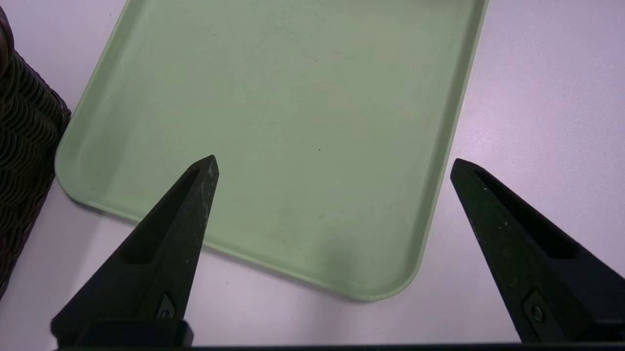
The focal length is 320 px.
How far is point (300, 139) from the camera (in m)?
0.233
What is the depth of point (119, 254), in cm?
7.5
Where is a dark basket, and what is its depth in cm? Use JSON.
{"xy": [33, 108], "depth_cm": 19.3}
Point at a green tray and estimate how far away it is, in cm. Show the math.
Location: (304, 88)
Edge pixels: (97, 66), (447, 156)
Apparent size = √((447 - 97)² + (156 - 66)²) = 361 px
Actual size ≈ 27.3 cm
Depth = focal length · actual size / apparent size = 320 · 27.3 / 361 = 24.2 cm
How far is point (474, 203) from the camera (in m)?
0.106
